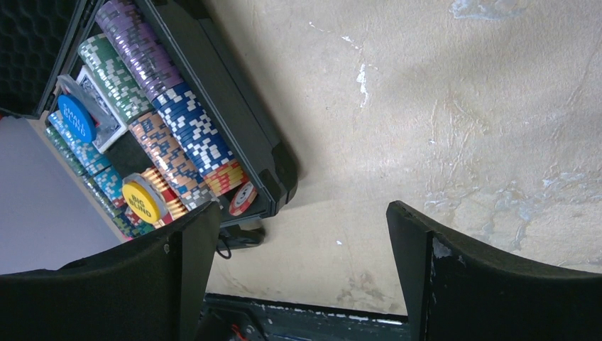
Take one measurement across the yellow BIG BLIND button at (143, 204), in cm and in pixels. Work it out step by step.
Real span ≈ 5.0 cm
Endpoints: (124, 185), (159, 219)
Span in the image = sqrt((159 - 124)^2 + (219 - 185)^2) = 49 px
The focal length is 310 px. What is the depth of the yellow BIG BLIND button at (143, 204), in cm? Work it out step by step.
Distance from the camera = focal length * real span / span in the image = 310 * 5.0 / 49 = 31.6 cm
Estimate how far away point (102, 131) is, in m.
0.301
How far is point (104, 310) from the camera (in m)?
0.064
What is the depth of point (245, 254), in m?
0.417
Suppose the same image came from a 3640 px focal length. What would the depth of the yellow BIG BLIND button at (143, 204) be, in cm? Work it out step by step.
Distance from the camera = focal length * real span / span in the image = 3640 * 5.0 / 49 = 371.4 cm
